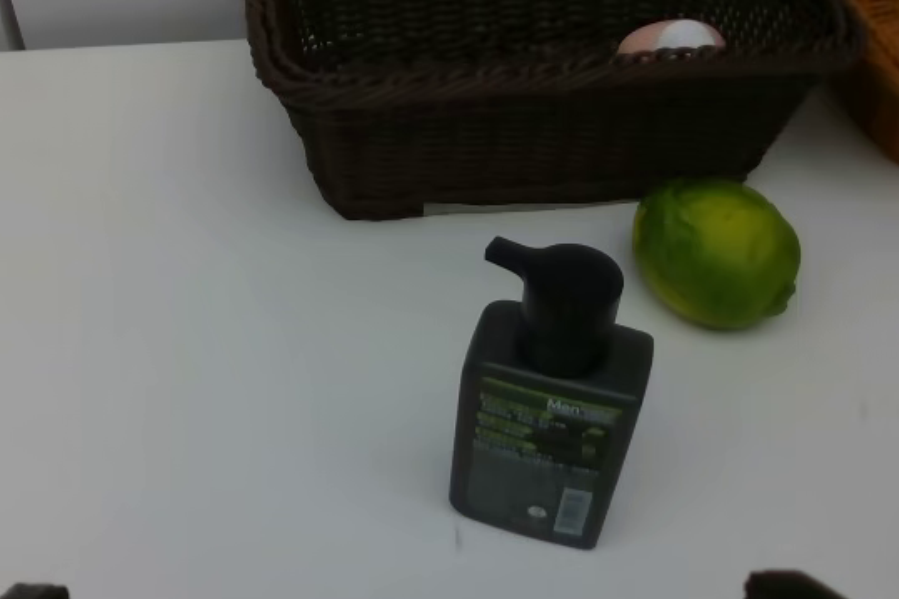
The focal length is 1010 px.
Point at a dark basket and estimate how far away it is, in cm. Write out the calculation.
Location: (444, 80)
Edges: (269, 87), (811, 87)
Apparent span = 811 − 269 = 542 px
Real span ≈ 25.9 cm
Distance = focal length × real span / apparent span = 1010 × 25.9 / 542 = 48.3 cm
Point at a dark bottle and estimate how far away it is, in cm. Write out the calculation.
Location: (556, 377)
Edges: (462, 373), (639, 408)
Apparent span = √((639 − 462)² + (408 − 373)²) = 180 px
Real span ≈ 6.1 cm
Distance = focal length × real span / apparent span = 1010 × 6.1 / 180 = 34.2 cm
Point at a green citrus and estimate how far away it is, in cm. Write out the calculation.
Location: (719, 252)
Edges: (717, 181), (717, 327)
Apparent span = 327 − 181 = 146 px
Real span ≈ 6.9 cm
Distance = focal length × real span / apparent span = 1010 × 6.9 / 146 = 47.7 cm
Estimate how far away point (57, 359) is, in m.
0.47
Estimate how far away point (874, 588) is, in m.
0.40
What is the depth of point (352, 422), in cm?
45.3
